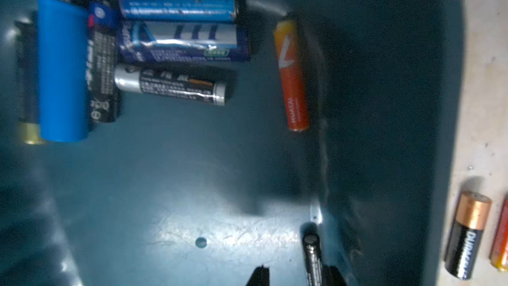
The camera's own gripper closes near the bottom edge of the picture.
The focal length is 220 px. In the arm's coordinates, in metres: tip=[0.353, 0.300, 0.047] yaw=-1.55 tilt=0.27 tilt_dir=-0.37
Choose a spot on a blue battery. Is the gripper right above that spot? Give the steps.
Blue battery: pixel (209, 5)
Where the gripper would land: (288, 238)
Offset right in the image ≈ -0.034 m
Offset up in the image ≈ 0.104 m
Image right, in the arm's axes = (cos(yaw), sin(yaw)) = (cos(-1.55), sin(-1.55)) = (0.021, -1.000)
Image up, in the arm's axes = (-sin(yaw), cos(yaw)) = (1.000, 0.021)
Move = offset right × image right + offset up × image up = -0.034 × (0.021, -1.000) + 0.104 × (1.000, 0.021) = (0.103, 0.036) m
Target = tip + move = (0.353, 0.300) + (0.103, 0.036) = (0.456, 0.336) m
Distance to move = √(0.103² + 0.036²) = 0.109 m
Lined up (within 0.02 m)? 0.109 ≥ 0.02, so no
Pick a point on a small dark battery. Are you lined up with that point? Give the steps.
Small dark battery: pixel (473, 208)
Where the gripper would land: (288, 238)
Offset right in the image ≈ 0.103 m
Offset up in the image ≈ 0.015 m
Image right, in the arm's axes = (cos(yaw), sin(yaw)) = (cos(-1.55), sin(-1.55)) = (0.021, -1.000)
Image up, in the arm's axes = (-sin(yaw), cos(yaw)) = (1.000, 0.021)
Move = offset right × image right + offset up × image up = 0.103 × (0.021, -1.000) + 0.015 × (1.000, 0.021) = (0.017, -0.103) m
Target = tip + move = (0.353, 0.300) + (0.017, -0.103) = (0.370, 0.197) m
Distance to move = √(0.017² + (-0.103)²) = 0.104 m
Lined up (within 0.02 m)? 0.104 ≥ 0.02, so no
